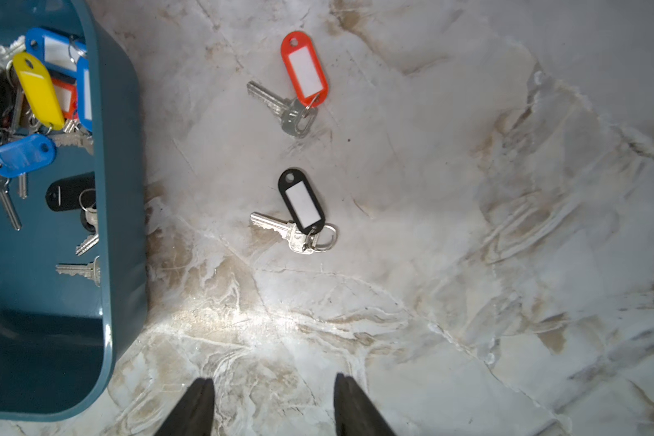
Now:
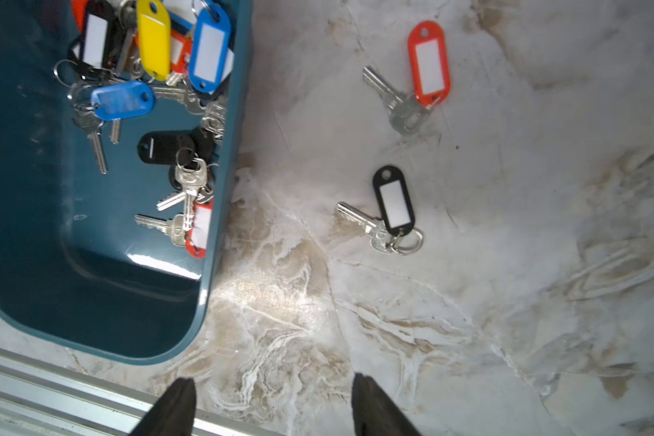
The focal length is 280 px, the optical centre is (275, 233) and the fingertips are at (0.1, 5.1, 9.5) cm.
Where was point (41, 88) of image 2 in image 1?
out of view
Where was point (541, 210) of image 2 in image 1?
[438, 184]
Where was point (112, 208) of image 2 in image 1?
[31, 262]
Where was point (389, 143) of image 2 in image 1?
[286, 147]
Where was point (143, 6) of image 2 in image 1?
[19, 64]
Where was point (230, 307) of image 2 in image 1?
[168, 340]
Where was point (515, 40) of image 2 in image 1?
[377, 34]
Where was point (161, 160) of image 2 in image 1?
[70, 205]
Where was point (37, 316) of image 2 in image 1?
out of view
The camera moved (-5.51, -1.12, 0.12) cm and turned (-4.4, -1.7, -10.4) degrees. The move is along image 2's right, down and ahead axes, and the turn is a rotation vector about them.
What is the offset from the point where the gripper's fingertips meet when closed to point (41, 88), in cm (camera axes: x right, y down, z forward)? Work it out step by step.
In image 1: out of view, so can't triangulate
Depth by eye: about 19.9 cm
Right of the camera: about -16.7 cm
Down from the camera: about -9.6 cm
Offset = (right, down, depth) - fingertips = (-16.7, -9.6, 19.9) - (0.1, 5.1, 9.5) = (-16.8, -14.7, 10.4) cm
Would closing now pinch that exact spot? no
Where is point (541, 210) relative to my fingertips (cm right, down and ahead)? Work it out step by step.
In image 1: (438, 184)
Lens distortion: small
Corrected for the turn = (438, 184) rotated by (4.4, 1.7, 10.4) degrees = (460, 193)
Shift in x = 460 - 541 = -81 px
Pixels from centre = 460 - 275 = 185 px
Depth = (focal length * move right - pixels from centre * move ahead) / shift = (280 * (-5.51) - 185 * 0.12) / (-81) = (-1542.8 - 22.2) / (-81) = -1565 / (-81) = 19.3 cm
Right of the camera = (x - centre x) * depth / focal length = (541 - 275) * 19.3 / 280 = 18.3 cm
Down from the camera = (y - centre y) * depth / focal length = (210 - 233) * 19.3 / 280 = -1.6 cm
Offset = (right, down, depth) - fingertips = (18.3, -1.6, 19.3) - (0.1, 5.1, 9.5) = (18.2, -6.7, 9.8) cm
Would closing now pinch that exact spot? no
